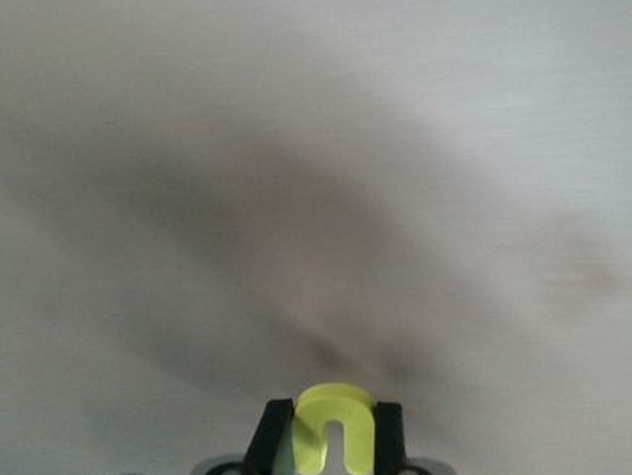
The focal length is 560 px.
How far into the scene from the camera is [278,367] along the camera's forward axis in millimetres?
176

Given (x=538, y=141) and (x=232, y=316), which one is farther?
(x=232, y=316)

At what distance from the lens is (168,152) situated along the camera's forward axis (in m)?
0.167

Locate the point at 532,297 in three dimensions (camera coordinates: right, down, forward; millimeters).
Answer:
(65, 18, 163)

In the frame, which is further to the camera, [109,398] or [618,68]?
[109,398]

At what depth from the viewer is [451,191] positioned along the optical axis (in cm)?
15.9

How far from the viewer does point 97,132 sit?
0.550 ft

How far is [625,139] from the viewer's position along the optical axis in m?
0.151

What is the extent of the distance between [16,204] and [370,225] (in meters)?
0.105

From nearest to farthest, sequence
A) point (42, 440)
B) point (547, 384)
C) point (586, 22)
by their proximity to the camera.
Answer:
point (586, 22) < point (547, 384) < point (42, 440)

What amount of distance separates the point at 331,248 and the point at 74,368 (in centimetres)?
9.0

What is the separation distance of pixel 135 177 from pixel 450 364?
11.0 cm

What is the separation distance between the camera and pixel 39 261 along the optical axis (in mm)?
178

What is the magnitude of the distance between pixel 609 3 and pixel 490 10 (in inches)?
1.28

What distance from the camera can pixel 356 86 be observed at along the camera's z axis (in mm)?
157

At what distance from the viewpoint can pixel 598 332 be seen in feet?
0.535

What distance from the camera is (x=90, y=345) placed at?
18.1cm

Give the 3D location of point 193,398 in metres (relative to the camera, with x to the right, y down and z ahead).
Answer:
(-0.038, 0.051, 0.181)

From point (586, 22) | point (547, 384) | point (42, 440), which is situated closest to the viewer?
point (586, 22)

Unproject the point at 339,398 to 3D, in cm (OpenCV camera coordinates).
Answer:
(0.6, 4.2, 14.5)

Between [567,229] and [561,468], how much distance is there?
7.9 cm

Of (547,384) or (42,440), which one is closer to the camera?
(547,384)

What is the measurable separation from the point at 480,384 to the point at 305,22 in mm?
119
